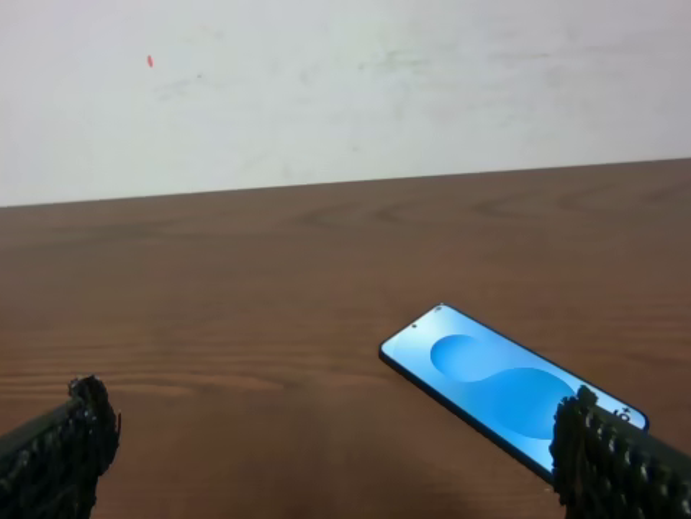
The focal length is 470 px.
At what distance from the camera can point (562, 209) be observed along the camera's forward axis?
511 millimetres

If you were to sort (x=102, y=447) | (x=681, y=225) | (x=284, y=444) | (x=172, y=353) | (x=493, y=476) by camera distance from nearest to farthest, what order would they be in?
(x=102, y=447) < (x=493, y=476) < (x=284, y=444) < (x=172, y=353) < (x=681, y=225)

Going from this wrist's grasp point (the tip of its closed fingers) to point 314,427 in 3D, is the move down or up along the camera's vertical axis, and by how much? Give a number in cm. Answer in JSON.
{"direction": "down", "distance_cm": 7.0}

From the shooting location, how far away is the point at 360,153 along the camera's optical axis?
0.598 metres

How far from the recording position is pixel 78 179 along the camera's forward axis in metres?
0.595

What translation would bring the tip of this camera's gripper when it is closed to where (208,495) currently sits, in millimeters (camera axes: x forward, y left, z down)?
(158, 72, 96)

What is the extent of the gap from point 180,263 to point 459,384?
0.971 ft

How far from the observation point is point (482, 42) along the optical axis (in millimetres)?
537

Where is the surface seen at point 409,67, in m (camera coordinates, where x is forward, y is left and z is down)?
(0.547, -0.074, -0.224)

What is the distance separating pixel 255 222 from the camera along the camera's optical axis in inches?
20.72

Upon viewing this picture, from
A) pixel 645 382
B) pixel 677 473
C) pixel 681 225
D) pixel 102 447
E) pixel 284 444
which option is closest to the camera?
pixel 677 473

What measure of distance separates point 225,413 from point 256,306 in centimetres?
11.2

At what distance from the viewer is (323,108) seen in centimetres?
56.7

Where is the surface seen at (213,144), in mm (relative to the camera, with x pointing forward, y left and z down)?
(581, 165, -143)

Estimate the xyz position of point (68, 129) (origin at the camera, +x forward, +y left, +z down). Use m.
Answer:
(0.562, 0.341, -0.160)

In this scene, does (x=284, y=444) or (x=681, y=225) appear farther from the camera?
(x=681, y=225)

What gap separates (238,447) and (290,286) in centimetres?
16.6

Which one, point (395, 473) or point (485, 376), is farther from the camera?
point (485, 376)

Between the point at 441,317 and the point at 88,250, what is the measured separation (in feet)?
1.248

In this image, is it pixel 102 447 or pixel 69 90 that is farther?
pixel 69 90

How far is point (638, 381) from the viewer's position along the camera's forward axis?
30.7cm

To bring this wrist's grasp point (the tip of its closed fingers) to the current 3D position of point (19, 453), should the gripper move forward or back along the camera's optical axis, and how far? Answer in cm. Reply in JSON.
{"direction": "back", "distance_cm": 2.7}

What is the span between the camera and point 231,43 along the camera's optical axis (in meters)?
0.524

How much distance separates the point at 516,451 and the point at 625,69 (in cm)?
50.2

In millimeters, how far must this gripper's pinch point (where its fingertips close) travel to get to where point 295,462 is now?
195

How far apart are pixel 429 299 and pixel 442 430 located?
0.129 metres

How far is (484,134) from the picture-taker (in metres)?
0.593
